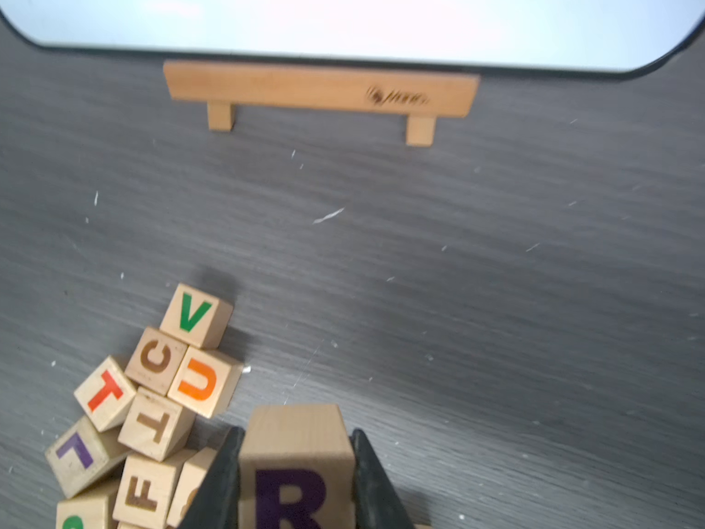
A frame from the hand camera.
1. Report the depth value at the wooden stand at pixel (322,91). Tell me briefly.
I'd estimate 19 cm.
2. Check which of the surface at (238,12) and the surface at (575,198) is farther from the camera. Tell me briefly.
It's the surface at (575,198).
3. Depth estimate for the surface at (299,268), please. Tell me briefly.
22 cm or so.
4. Compute the depth of the surface at (565,204) in camera coordinates. Tell me briefly.
Depth: 23 cm.
5. the depth at the surface at (394,309)? Tell me briefly.
Maybe 21 cm.
6. So is the surface at (307,224) further from the camera than 10 cm, would you say? (yes/no)
Yes
